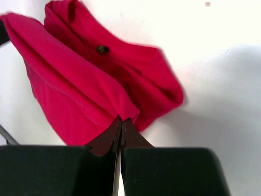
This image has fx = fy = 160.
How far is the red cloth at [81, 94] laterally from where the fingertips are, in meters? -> 0.044 meters to the left.
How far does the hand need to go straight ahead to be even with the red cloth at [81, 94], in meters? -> Around 0.027 meters.
